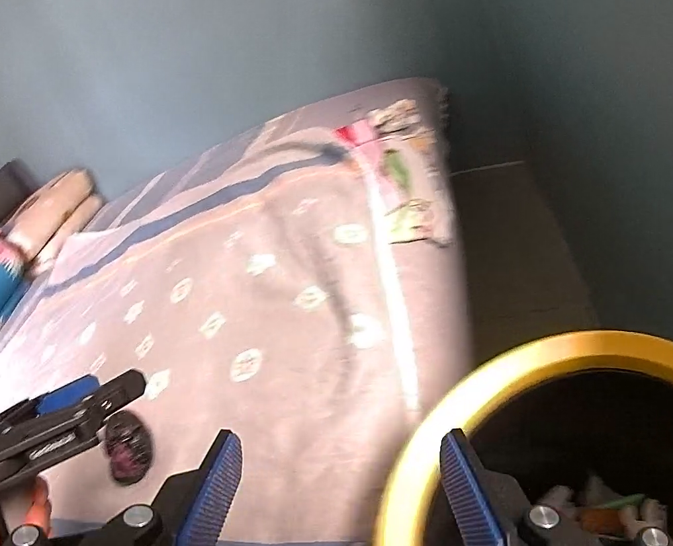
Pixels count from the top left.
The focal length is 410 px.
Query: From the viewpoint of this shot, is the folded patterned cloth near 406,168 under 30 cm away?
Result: nope
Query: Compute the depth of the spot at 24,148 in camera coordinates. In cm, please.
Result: The spot at 24,148 appears at a camera distance of 186 cm.
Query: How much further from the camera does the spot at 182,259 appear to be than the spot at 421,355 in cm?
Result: The extra depth of the spot at 182,259 over the spot at 421,355 is 35 cm.
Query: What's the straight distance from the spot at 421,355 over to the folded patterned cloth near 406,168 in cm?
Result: Straight-line distance, the spot at 421,355 to the folded patterned cloth near 406,168: 41 cm.
